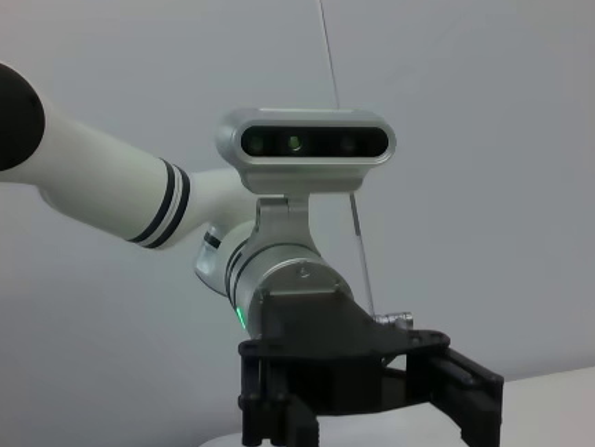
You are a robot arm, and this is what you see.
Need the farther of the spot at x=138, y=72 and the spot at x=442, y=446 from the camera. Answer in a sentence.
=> My answer is the spot at x=138, y=72.
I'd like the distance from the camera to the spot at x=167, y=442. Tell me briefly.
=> Somewhere near 830 mm.
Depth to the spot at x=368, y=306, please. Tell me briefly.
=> About 839 mm from the camera.
